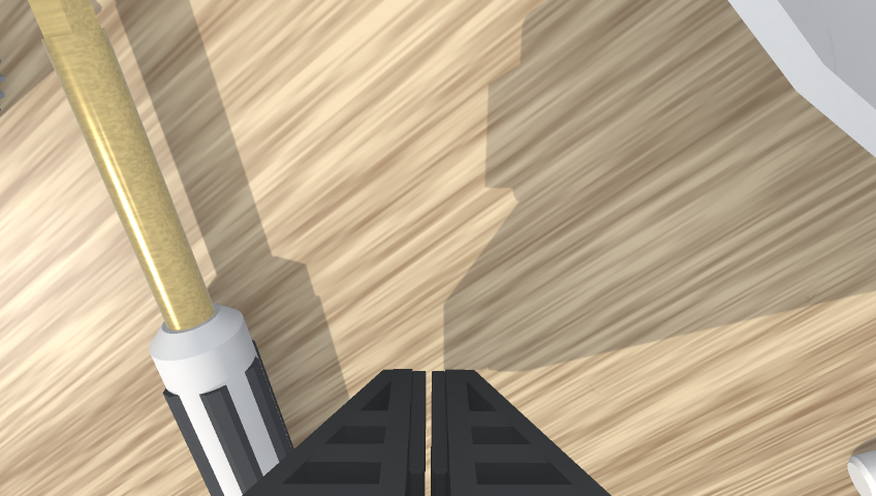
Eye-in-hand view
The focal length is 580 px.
How much does the wrist need to advance for the fingertips to be even with the spot at pixel x=411, y=67 in inches?
0.4 inches

the depth at the screwdriver in inches?
3.7 inches

If the hand keeps moving straight where it points, how far until the fingertips are level with the spot at pixel x=619, y=174 in inches?
0.4 inches

